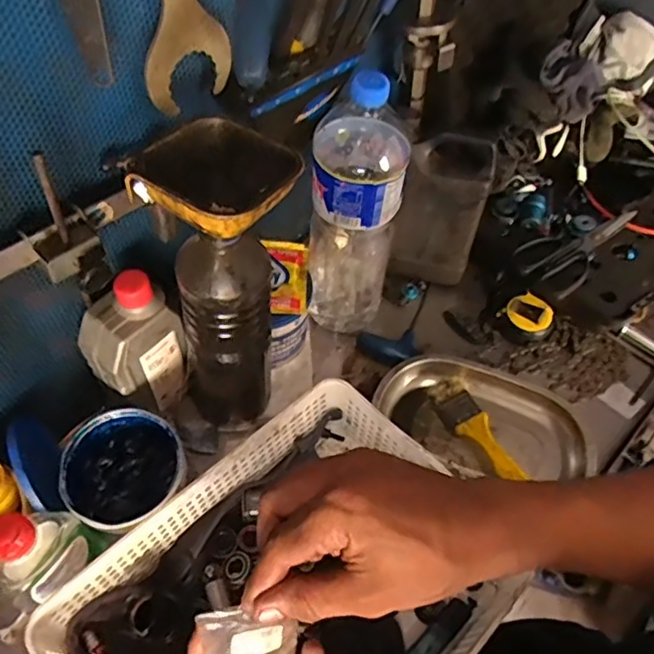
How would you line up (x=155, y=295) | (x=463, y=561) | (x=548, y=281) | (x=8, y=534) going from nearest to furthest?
1. (x=463, y=561)
2. (x=8, y=534)
3. (x=155, y=295)
4. (x=548, y=281)

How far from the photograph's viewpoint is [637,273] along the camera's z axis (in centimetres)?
68.0

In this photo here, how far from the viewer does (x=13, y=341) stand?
494 mm

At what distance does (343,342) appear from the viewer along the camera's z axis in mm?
695

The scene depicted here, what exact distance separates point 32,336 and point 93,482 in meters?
0.143

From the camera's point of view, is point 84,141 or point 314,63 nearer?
point 84,141

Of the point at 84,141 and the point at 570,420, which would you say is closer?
the point at 84,141

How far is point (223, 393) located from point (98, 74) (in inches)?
11.37

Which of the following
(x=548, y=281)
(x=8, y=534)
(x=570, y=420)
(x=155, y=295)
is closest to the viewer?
(x=8, y=534)

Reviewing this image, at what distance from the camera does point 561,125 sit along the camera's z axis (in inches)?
29.83

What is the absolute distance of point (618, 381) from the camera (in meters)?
0.673

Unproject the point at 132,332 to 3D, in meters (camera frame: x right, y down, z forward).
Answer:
(-0.165, 0.005, 0.497)

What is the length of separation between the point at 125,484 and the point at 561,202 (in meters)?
0.617

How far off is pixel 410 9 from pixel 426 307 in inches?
13.03

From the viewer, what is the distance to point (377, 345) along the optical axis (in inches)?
26.62

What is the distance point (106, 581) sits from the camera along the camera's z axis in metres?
0.479

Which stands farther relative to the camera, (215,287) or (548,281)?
(548,281)

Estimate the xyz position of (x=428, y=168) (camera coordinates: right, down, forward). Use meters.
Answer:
(0.111, -0.173, 0.642)

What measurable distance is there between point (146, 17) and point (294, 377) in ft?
1.258

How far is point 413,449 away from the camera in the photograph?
0.525 meters

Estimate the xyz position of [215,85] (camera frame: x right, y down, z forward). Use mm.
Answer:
(-89, -193, 469)

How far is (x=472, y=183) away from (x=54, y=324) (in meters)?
0.444

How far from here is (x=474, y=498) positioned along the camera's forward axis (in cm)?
32.7
